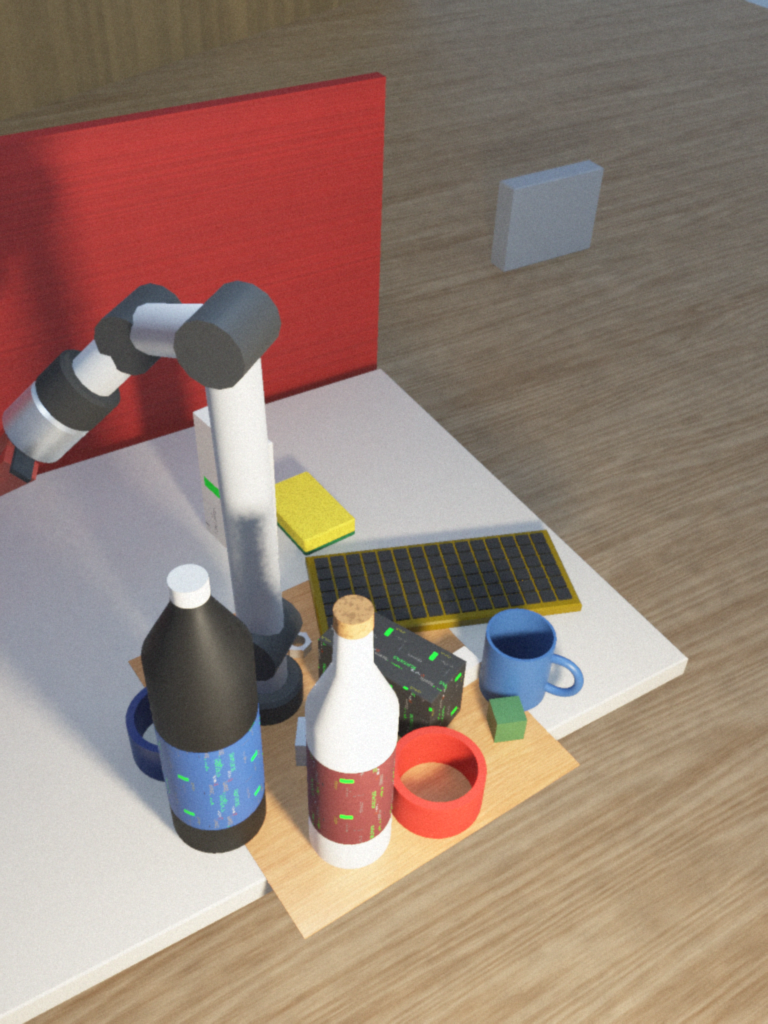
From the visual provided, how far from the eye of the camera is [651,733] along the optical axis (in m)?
1.825

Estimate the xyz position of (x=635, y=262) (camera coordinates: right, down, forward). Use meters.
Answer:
(0.797, -0.791, 3.191)

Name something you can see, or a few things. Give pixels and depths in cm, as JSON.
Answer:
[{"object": "cube", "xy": [506, 719], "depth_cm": 100.3}, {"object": "bottle", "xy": [206, 716], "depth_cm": 78.6}]

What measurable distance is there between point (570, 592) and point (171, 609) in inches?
21.80

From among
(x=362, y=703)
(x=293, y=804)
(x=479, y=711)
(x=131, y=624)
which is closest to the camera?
(x=362, y=703)

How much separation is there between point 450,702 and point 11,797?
0.431 metres

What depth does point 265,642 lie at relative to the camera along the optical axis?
952 mm

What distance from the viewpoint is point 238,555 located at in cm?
89.0

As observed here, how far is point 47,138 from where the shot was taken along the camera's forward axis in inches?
43.32

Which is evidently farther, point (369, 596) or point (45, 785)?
point (369, 596)

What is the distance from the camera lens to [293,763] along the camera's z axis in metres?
0.993

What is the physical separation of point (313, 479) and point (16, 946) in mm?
635

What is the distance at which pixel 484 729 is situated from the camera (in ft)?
3.382

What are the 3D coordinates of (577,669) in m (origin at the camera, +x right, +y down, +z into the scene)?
(0.194, 0.158, 1.009)

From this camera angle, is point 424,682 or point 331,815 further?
point 424,682

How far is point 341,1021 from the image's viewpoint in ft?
4.700

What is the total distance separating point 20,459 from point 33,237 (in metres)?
0.351

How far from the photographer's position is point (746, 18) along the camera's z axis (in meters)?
5.282
